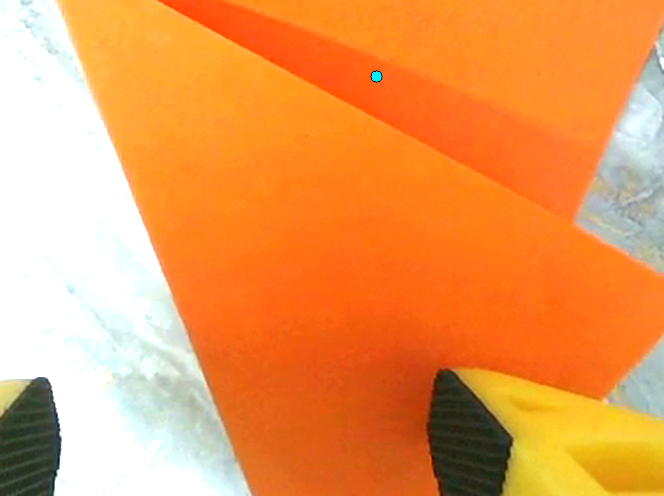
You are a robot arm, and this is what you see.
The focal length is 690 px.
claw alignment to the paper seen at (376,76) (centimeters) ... 2 right / 3 up
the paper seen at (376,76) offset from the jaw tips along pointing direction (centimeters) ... 4
